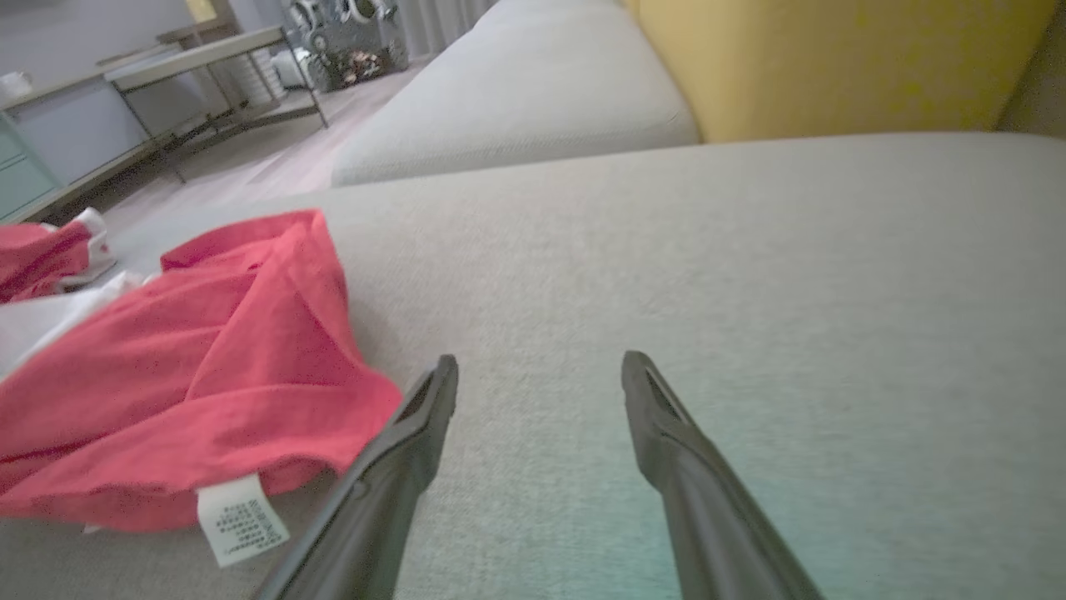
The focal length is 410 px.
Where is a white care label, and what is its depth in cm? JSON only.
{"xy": [242, 526], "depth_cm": 15.2}
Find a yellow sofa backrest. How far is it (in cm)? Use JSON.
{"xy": [789, 67], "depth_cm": 42.8}
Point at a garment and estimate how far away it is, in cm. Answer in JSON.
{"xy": [209, 386], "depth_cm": 17.0}
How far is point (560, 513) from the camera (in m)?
0.155
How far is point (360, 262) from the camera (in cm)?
29.5
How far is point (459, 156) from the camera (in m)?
0.576
